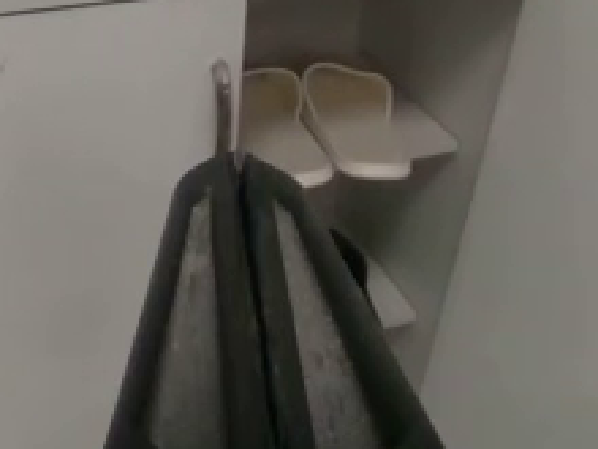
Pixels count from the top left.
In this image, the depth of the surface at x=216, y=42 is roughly 21.1 inches.
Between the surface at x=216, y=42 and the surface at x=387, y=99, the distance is 10.8 inches.
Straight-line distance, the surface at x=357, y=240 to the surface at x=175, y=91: 18.5 inches.
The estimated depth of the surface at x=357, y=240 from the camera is 38.7 inches.
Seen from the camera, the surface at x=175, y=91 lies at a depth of 21.4 inches.
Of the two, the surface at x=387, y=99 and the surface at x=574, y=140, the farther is the surface at x=387, y=99.
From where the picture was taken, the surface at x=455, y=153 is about 31.0 inches away.
